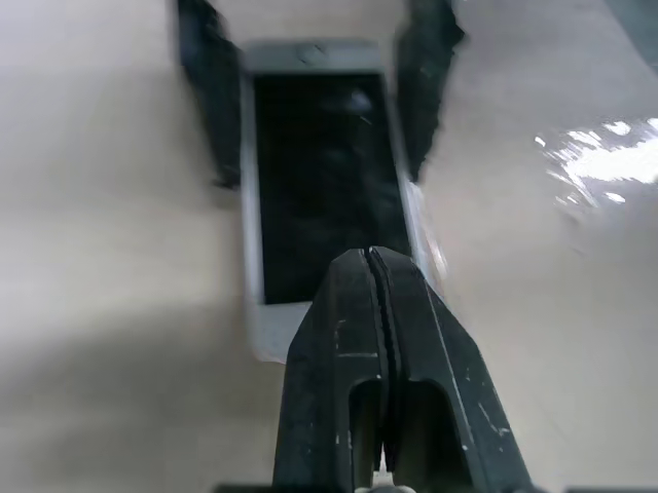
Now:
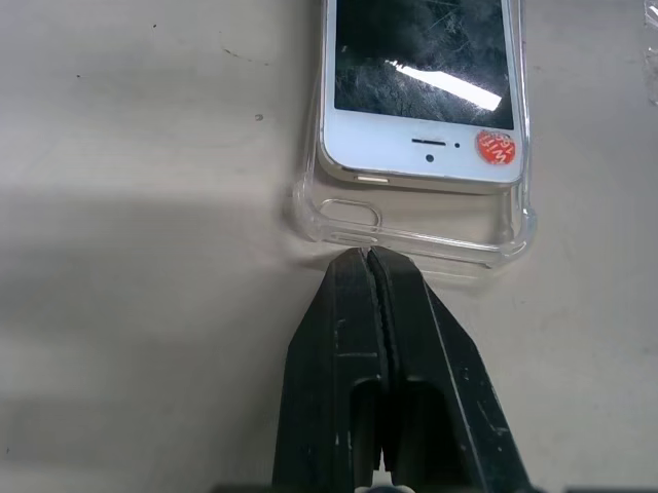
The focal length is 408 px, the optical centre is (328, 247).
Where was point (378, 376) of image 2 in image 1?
on the gripper
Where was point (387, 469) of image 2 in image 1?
on the gripper
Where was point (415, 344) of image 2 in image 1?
on the gripper
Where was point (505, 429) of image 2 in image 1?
on the gripper
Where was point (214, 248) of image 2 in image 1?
out of view
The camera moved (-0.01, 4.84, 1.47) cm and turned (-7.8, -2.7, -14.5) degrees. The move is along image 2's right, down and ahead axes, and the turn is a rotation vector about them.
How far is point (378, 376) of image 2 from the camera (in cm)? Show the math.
Match in image 1: it moves with the camera, so can't triangulate
Depth by eye ≈ 5.8 cm
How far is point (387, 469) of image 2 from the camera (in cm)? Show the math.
Match in image 1: it moves with the camera, so can't triangulate
Depth by eye ≈ 6.9 cm
